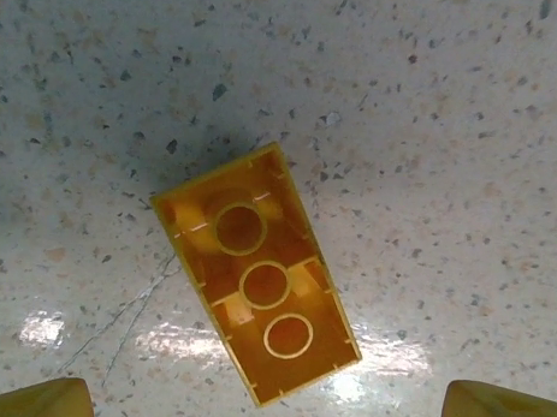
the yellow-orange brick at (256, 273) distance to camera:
4.6 inches
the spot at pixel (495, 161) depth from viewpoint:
5.7 inches
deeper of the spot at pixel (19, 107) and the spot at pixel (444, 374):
the spot at pixel (444, 374)
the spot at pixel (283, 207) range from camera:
4.7 inches
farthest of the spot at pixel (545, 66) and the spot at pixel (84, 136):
the spot at pixel (545, 66)
